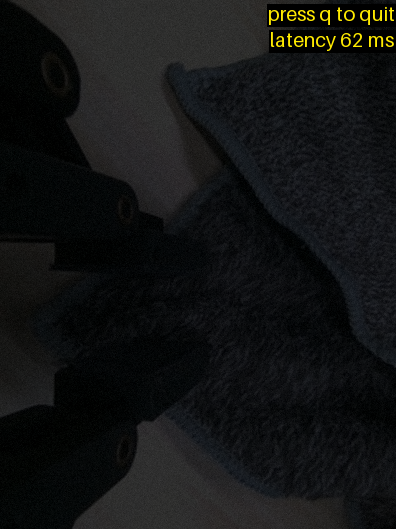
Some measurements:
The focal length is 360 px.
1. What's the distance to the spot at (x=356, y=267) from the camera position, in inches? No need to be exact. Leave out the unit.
4
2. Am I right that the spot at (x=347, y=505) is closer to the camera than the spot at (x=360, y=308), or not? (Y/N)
N
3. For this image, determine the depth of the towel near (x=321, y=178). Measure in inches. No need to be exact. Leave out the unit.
4
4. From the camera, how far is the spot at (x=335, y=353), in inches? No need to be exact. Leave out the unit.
4
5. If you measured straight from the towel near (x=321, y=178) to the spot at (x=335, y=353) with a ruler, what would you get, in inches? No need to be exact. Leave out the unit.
2
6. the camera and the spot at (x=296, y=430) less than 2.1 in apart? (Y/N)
N
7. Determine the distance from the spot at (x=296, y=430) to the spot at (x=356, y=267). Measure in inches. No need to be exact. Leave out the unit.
2
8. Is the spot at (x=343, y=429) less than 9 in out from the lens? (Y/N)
Y
